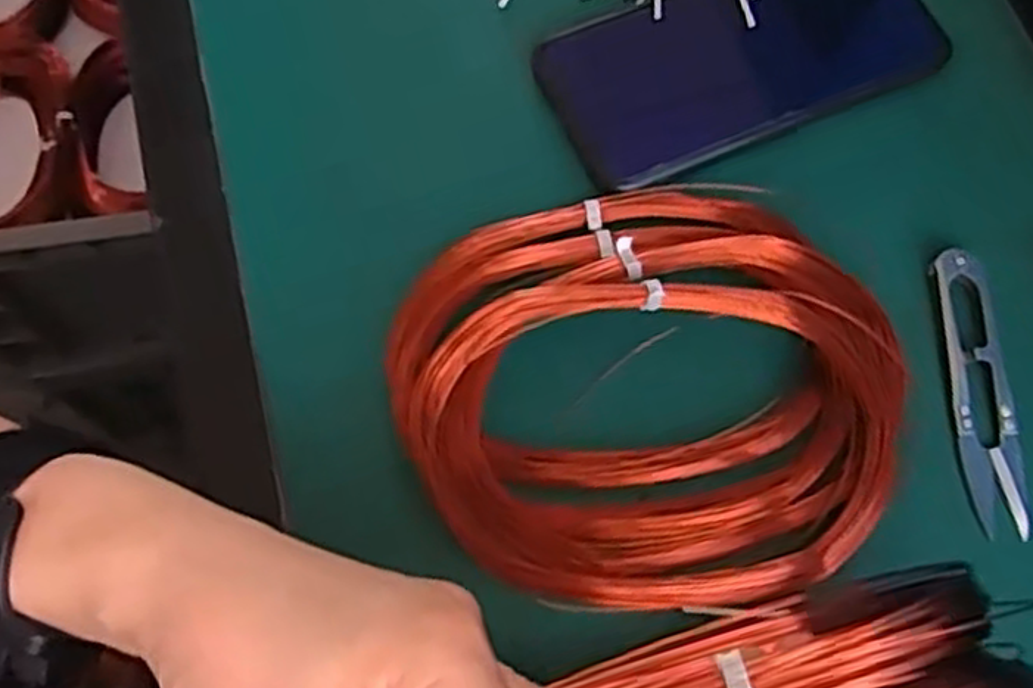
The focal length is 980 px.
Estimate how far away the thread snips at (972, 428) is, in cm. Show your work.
Edge pixels: (948, 247), (993, 539)
True size ≈ 10.7 cm
Size in pixels = √((993 - 948)² + (539 - 247)²) = 295 px
Distance from the camera = focal length × true size / size in pixels = 980 × 10.7 / 295 = 35.5 cm
